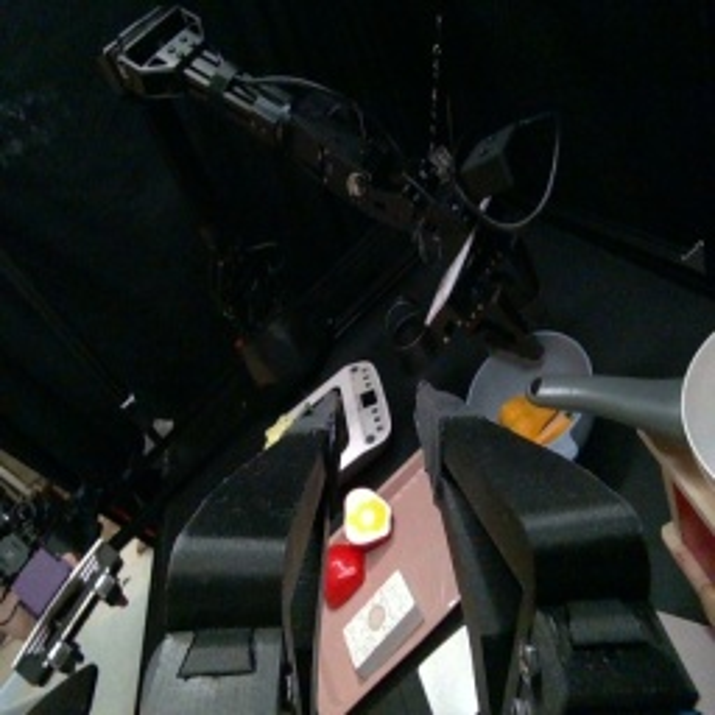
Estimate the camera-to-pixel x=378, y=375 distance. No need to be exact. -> About 66 centimeters from the camera.
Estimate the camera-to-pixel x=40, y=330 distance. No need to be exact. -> About 80 centimeters from the camera.
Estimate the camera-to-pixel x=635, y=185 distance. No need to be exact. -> About 48 centimeters from the camera.
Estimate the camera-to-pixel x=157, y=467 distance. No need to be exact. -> About 89 centimeters from the camera.
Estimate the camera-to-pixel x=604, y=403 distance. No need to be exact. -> About 27 centimeters from the camera.
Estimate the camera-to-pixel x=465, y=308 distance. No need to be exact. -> About 43 centimeters from the camera.
